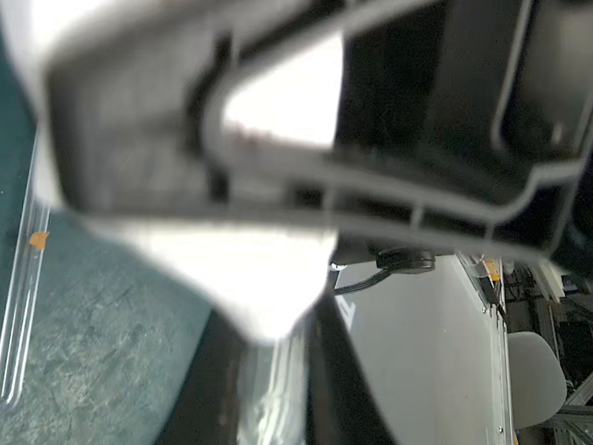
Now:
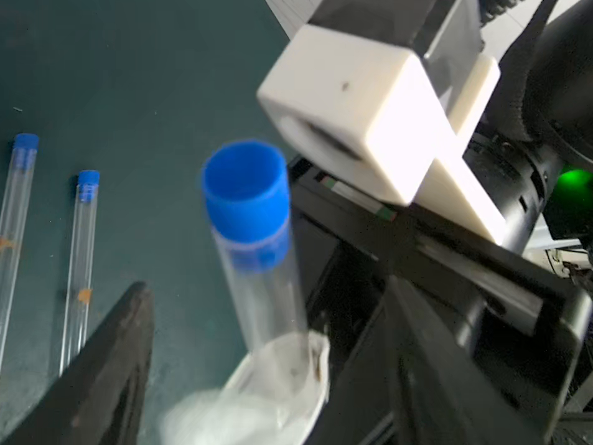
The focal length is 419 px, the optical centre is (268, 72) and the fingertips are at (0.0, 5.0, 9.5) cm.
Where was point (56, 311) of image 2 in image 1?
[4, 256]
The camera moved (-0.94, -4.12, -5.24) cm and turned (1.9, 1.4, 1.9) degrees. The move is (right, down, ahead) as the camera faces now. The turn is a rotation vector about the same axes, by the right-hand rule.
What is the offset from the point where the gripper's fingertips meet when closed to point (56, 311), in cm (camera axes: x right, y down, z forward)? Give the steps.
Match in image 1: (4, 256)
Lens distortion: small
Without the rotation = (4, 256) rotated by (-1.9, -1.4, -1.9) degrees = (-8, 285)
Disparity in x = -8 - 56 = -64 px
Pixels from centre = -8 - 268 = -276 px
Depth = (focal length × move right - pixels from centre × move ahead) / disparity = (419 × (-0.94) - (-276) × (-5.24)) / (-64) = (-393.86 - 1446.24) / (-64) = -1840.1 / (-64) = 28.8 cm
Right of the camera ≈ -14.5 cm
Down from the camera ≈ 15.4 cm
Offset = (right, down, depth) - fingertips = (-14.5, 15.4, 28.8) - (0.0, 5.0, 9.5) = (-14.5, 10.4, 19.3) cm
Between the fingers? no
